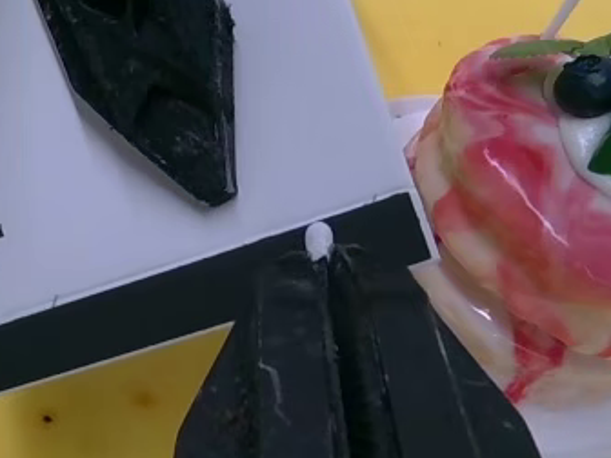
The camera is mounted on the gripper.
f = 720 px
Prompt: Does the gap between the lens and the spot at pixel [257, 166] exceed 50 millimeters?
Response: Yes

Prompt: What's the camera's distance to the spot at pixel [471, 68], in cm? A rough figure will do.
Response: Estimated at 16 centimeters.

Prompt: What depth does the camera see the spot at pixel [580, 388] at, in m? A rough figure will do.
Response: The spot at pixel [580, 388] sits about 0.18 meters away.

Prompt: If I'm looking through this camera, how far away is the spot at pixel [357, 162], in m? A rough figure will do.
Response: Estimated at 0.11 meters.

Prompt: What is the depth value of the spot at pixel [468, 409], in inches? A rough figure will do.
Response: Estimated at 3 inches.

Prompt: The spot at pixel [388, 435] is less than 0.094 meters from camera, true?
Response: Yes

